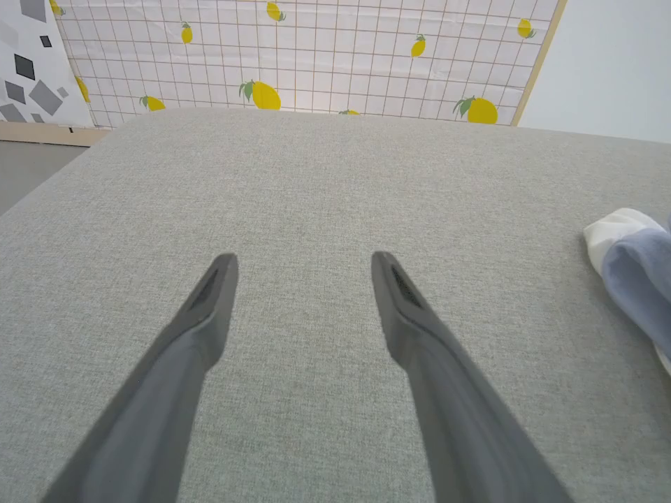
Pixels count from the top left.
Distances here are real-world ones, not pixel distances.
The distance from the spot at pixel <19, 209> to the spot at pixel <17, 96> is 108.4 centimeters.
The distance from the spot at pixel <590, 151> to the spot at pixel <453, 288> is 31.5 centimeters.
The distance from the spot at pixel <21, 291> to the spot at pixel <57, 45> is 104.4 centimeters.
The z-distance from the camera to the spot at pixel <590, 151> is 41.9 centimeters.
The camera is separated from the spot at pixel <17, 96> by 93.2 centimeters.
